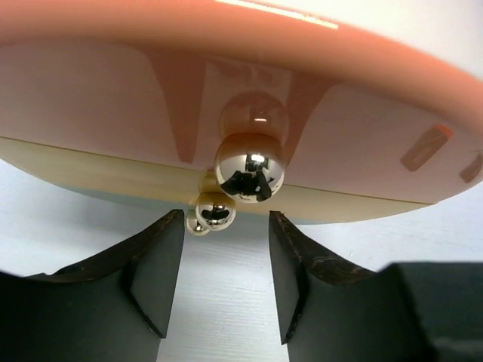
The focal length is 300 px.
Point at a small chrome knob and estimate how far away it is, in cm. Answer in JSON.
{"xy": [249, 161], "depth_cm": 8.9}
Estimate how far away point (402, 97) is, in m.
0.068
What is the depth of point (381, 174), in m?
0.116
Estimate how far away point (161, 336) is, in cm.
11.1
